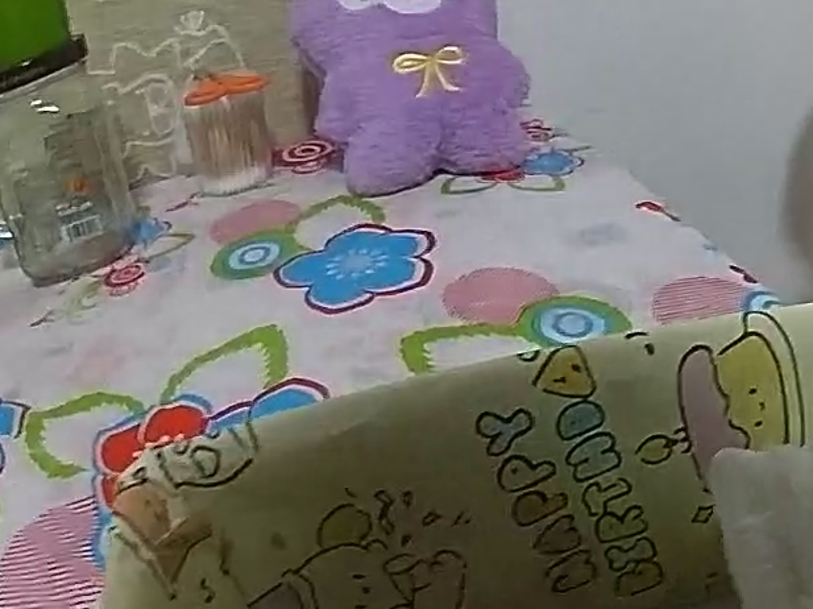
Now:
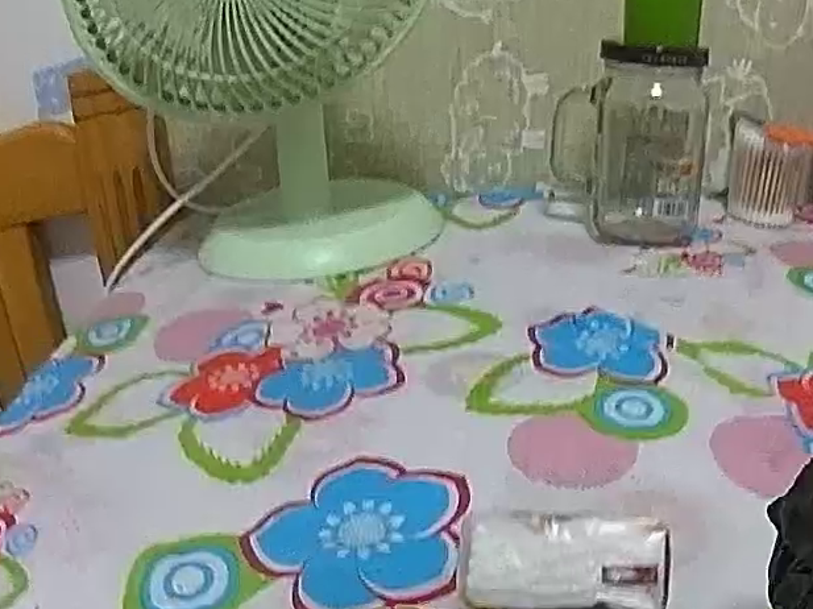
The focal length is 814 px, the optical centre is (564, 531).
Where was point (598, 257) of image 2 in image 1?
[19, 313]
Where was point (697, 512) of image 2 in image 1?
out of view
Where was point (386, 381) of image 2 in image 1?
out of view
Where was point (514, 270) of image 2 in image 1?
out of view
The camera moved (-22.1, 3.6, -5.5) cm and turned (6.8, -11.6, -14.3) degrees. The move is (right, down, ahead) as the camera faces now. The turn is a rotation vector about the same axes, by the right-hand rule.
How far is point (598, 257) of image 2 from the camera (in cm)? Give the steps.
In image 1: (19, 313)
Lens distortion: too large to triangulate
Estimated depth ≈ 51.1 cm
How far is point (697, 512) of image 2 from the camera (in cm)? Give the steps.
In image 1: out of view, so can't triangulate
Estimated depth ≈ 30.7 cm
